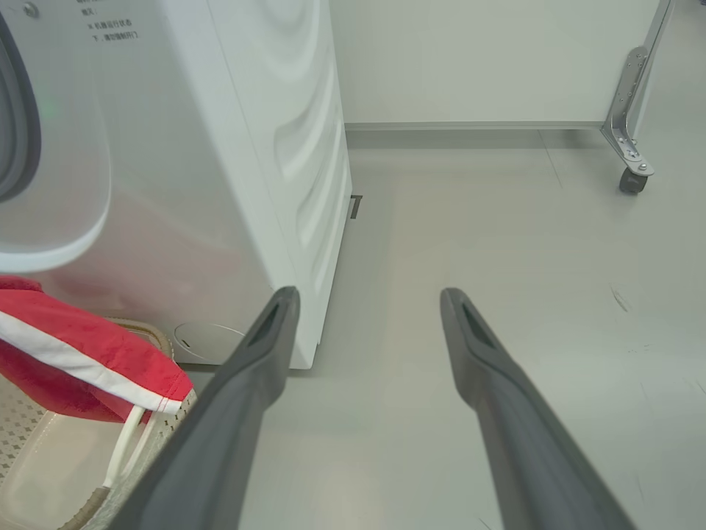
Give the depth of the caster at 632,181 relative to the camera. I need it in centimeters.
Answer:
Maybe 72.7 cm.
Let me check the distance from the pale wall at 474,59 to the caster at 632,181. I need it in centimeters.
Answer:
Estimated: 40.7 cm.
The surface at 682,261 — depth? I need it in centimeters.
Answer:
Approximately 61.2 cm.
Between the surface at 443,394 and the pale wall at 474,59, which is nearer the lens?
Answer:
The surface at 443,394, it seems.
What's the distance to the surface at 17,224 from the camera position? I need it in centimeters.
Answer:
I'd say 36.3 cm.
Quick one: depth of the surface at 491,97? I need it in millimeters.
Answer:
Estimated at 809 mm.
